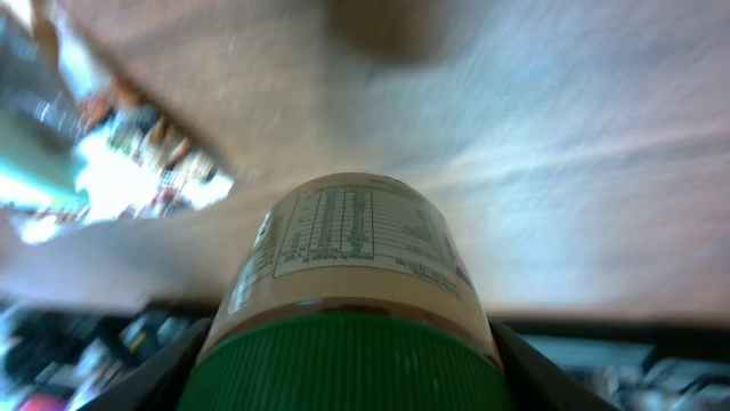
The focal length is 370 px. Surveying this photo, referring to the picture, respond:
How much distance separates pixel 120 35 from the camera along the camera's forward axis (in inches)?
5.98

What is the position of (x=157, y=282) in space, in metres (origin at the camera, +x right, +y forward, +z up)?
(-0.230, 0.416, -0.090)

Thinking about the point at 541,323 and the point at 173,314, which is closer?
the point at 541,323

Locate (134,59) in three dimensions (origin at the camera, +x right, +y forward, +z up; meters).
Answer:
(-0.100, 0.161, 0.063)

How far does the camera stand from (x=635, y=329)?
0.281 m

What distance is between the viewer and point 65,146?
0.155 m

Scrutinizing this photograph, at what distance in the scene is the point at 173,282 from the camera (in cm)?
40.6

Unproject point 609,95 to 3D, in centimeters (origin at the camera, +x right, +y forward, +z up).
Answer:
(9.0, 13.3, 3.9)

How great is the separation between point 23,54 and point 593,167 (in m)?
0.237

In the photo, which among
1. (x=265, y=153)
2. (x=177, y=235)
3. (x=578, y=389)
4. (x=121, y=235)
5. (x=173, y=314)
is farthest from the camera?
(x=173, y=314)

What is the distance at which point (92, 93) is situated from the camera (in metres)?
0.156

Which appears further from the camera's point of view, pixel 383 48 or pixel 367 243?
pixel 383 48

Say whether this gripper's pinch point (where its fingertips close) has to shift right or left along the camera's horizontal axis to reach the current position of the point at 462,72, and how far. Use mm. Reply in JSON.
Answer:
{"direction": "right", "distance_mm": 38}

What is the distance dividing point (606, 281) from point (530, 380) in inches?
8.34

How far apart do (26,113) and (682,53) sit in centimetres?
23.6

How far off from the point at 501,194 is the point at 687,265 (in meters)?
0.120

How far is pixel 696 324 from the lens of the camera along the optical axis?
263 mm

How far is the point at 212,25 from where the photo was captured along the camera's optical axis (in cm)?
14.0

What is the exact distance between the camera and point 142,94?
6.86 inches

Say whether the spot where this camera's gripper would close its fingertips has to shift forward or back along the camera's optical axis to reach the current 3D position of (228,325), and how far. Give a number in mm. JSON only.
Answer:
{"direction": "back", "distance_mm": 23}

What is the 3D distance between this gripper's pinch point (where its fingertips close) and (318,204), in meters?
0.036

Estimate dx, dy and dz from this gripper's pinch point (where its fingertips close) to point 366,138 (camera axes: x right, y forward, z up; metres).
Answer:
(0.003, 0.079, 0.065)

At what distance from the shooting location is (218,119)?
0.182 meters

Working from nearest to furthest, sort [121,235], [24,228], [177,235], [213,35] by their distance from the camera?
[213,35] → [24,228] → [177,235] → [121,235]

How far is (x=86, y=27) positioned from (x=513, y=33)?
0.168 m

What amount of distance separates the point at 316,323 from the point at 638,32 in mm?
130

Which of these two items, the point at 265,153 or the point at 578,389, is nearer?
the point at 578,389
